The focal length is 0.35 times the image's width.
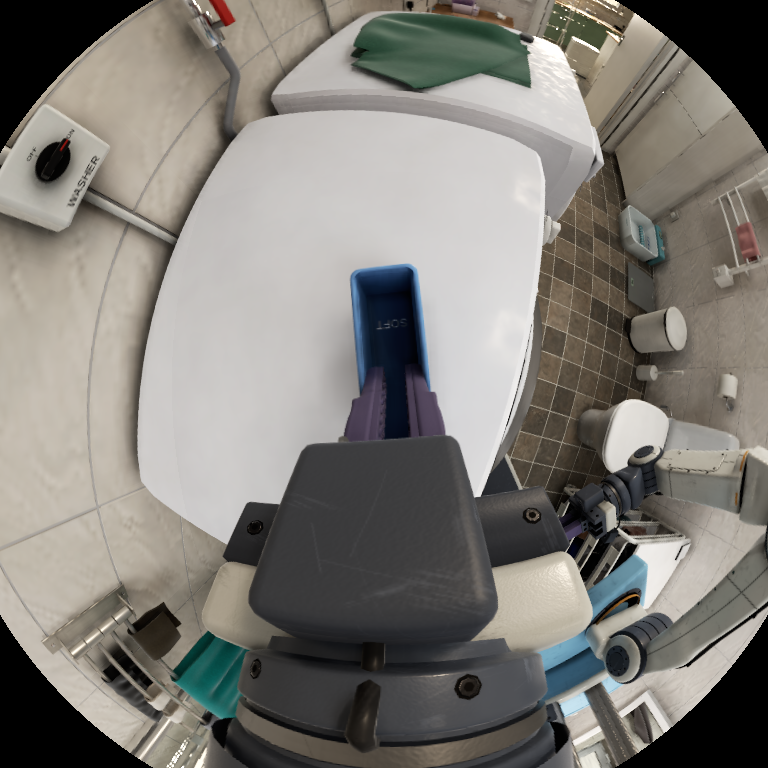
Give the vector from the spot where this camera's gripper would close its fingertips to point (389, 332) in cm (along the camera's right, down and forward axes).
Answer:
(-0.3, -3.3, 2.3)

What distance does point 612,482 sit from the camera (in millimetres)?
273

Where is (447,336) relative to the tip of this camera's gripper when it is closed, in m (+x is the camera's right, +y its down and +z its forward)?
(0.048, -0.037, 0.060)

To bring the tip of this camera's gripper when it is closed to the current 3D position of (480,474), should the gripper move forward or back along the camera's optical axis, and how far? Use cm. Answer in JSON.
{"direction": "forward", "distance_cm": 6.1}

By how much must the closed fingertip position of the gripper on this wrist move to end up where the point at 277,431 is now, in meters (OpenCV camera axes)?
(-0.110, 0.050, 0.076)

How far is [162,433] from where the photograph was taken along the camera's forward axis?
0.260 metres

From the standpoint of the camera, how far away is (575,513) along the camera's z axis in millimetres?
293

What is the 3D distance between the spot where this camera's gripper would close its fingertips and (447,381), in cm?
7.8

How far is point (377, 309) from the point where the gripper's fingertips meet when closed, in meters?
0.057

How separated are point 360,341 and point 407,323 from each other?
0.055 meters

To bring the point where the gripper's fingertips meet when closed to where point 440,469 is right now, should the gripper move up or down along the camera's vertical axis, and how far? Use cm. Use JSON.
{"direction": "down", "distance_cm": 1.8}

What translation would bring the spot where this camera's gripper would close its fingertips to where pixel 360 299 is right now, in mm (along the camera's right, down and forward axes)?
(-22, -48, -7)

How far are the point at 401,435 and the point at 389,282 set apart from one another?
0.107 metres

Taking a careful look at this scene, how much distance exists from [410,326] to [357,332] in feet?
0.187

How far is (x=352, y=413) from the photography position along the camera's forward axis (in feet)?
0.394

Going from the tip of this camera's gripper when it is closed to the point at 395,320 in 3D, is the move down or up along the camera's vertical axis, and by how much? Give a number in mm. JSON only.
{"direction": "up", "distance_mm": 42}

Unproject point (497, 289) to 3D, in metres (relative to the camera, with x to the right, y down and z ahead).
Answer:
(0.104, -0.087, 0.223)

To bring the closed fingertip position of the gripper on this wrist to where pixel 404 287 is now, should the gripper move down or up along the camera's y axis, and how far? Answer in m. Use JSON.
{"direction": "up", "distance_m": 0.063}

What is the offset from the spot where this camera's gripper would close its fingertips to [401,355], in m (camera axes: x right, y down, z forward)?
(0.005, -0.016, 0.023)

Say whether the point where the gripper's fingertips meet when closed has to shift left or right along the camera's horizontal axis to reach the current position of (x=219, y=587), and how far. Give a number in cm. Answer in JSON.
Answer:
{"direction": "left", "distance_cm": 4.3}
